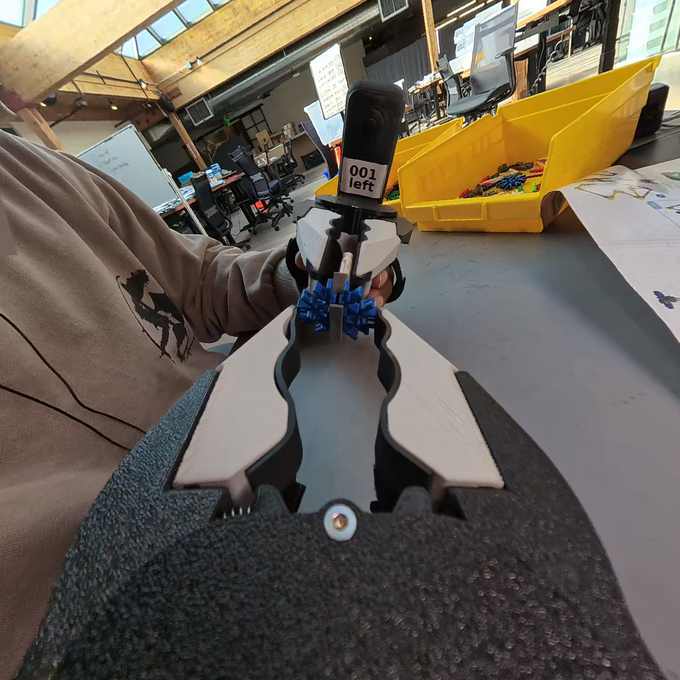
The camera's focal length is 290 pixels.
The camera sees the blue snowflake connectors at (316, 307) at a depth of 5.3 in.
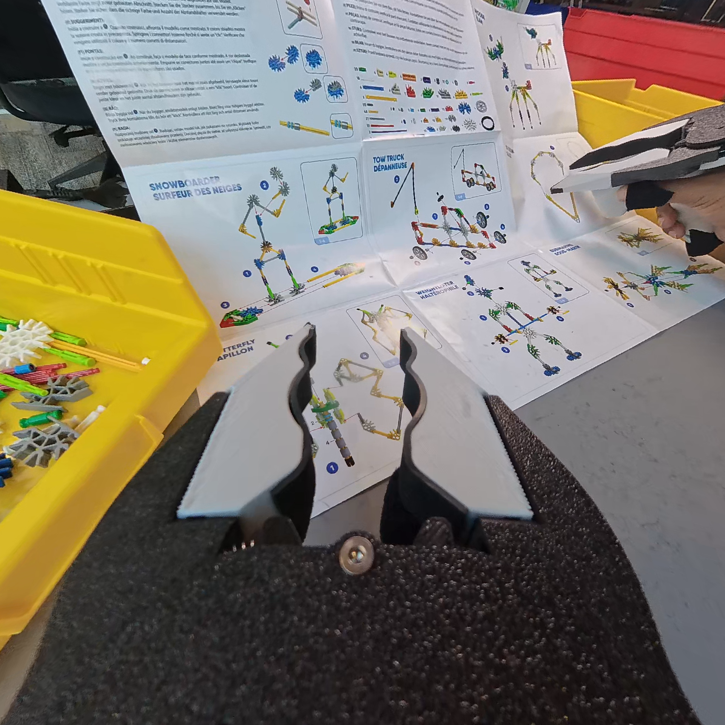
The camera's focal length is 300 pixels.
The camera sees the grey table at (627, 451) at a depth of 8.0 in.
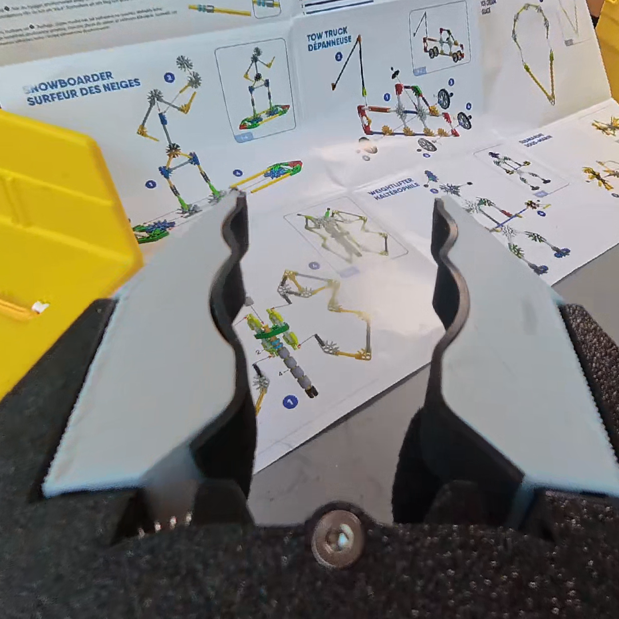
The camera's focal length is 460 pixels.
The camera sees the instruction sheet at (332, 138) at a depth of 14.1 in.
